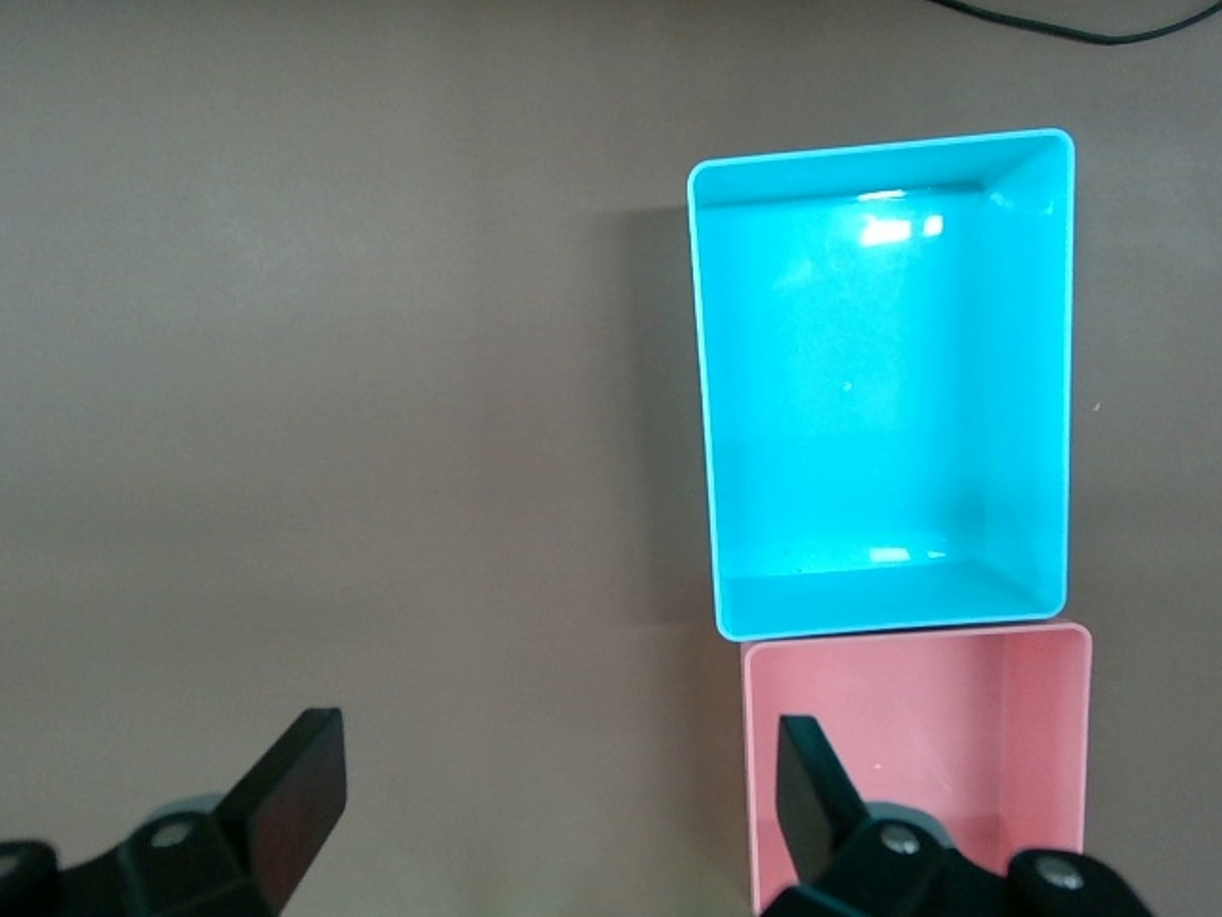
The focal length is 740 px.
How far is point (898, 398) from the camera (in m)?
0.58
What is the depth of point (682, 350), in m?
0.58
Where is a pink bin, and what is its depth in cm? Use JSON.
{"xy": [951, 725], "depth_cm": 62.5}
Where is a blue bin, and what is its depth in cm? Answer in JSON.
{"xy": [884, 287], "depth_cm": 56.9}
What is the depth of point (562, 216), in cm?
56.7
